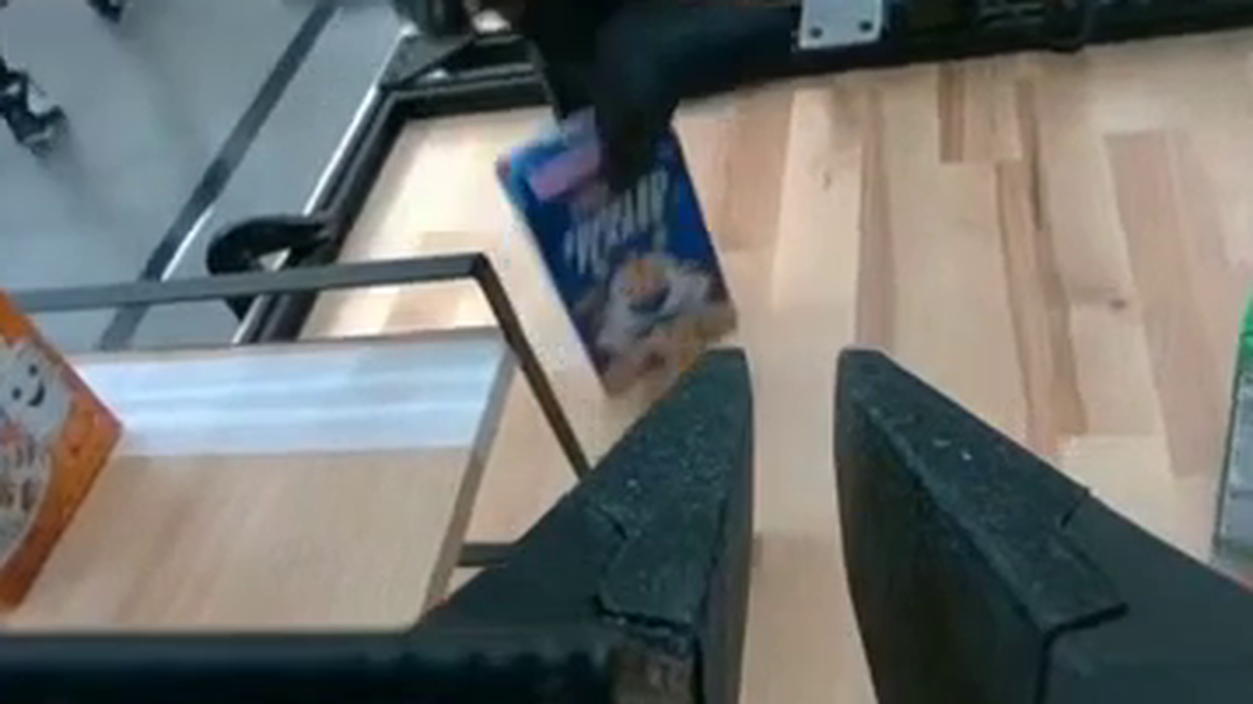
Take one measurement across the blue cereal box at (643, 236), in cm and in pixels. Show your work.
Physical size ≈ 6.9 cm
Endpoints: (554, 280), (699, 209)
Size in the image = √((699 - 554)² + (280 - 209)²) = 161 px
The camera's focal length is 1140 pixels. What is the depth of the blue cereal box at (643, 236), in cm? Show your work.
Depth = focal length · physical size / size in the image = 1140 · 6.9 / 161 = 48.9 cm
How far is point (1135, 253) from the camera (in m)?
0.546
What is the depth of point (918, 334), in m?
0.540
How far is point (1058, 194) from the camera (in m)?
0.589
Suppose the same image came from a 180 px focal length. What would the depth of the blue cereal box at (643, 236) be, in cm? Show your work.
Depth = focal length · physical size / size in the image = 180 · 6.9 / 161 = 7.7 cm
